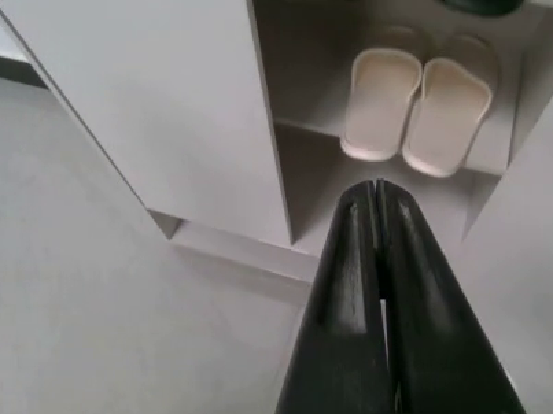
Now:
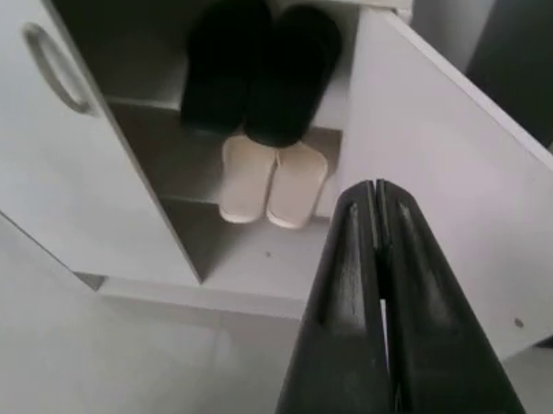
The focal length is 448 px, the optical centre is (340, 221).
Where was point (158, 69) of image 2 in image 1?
out of view
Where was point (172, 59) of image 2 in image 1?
out of view
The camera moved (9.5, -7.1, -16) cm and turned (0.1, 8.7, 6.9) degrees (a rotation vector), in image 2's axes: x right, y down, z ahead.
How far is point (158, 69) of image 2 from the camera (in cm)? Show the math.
Match in image 1: out of view, so can't triangulate
Depth ≈ 58.3 cm
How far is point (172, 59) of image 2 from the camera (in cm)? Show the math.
Match in image 1: out of view, so can't triangulate
Depth ≈ 58.6 cm
